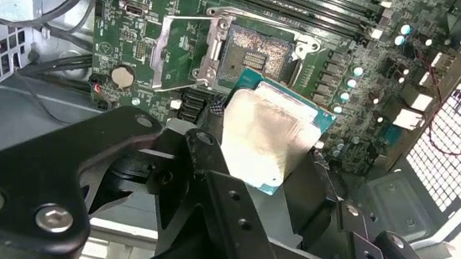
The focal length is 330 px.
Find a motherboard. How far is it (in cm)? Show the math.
Pixel: (347, 32)
Endpoints: (93, 67), (448, 67)
Apparent span = 448 − 93 = 355 px
True span ≈ 32.0 cm
Distance from the camera = focal length × true span / apparent span = 330 × 32.0 / 355 = 29.7 cm
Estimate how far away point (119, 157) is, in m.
0.09
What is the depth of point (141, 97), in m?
0.33
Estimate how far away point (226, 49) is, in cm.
29.4
